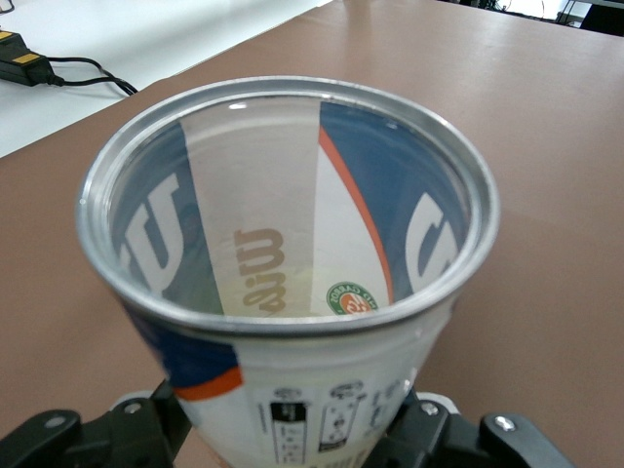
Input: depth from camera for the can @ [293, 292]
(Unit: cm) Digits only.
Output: 17.9
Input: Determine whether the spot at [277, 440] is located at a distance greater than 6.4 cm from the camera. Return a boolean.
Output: True
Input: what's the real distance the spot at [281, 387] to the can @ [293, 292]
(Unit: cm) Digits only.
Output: 10.2
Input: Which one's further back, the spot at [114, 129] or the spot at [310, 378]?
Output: spot at [114, 129]
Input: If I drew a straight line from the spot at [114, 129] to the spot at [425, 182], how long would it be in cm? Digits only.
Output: 45.6
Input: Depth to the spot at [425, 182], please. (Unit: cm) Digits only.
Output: 12.2
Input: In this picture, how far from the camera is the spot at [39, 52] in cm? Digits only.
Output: 62.6
